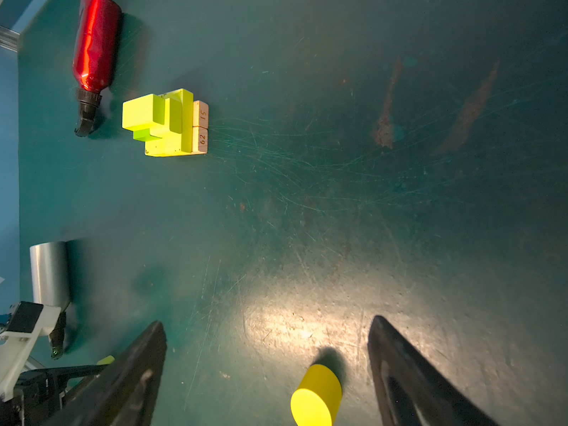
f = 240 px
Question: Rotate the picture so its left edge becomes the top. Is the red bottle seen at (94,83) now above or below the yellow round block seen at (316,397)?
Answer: above

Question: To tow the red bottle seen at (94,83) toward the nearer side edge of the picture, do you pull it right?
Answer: no

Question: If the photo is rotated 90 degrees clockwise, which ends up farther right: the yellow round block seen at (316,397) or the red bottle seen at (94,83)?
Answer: the red bottle

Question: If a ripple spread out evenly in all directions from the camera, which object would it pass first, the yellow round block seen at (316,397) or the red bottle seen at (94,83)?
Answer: the yellow round block

